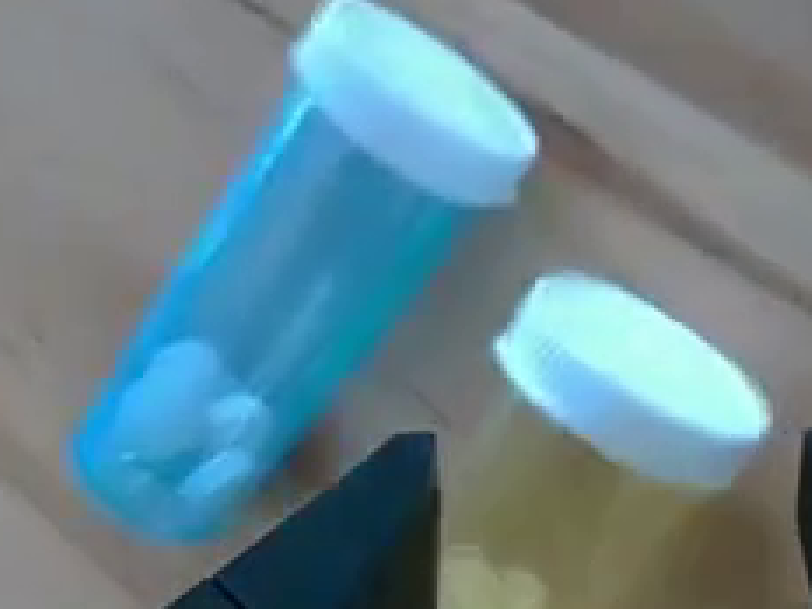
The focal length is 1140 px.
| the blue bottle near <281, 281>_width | 1 inch. |
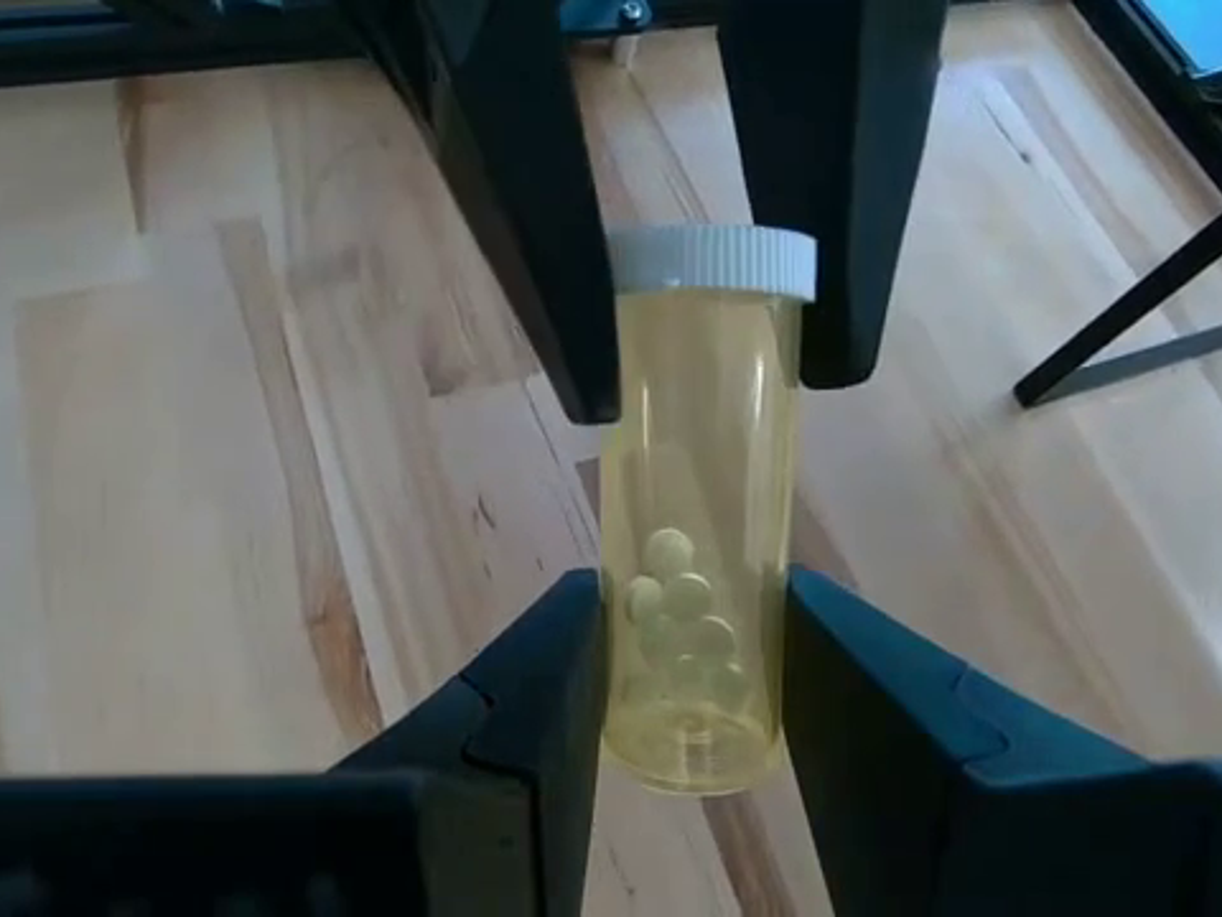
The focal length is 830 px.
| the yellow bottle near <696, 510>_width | 1 inch. |
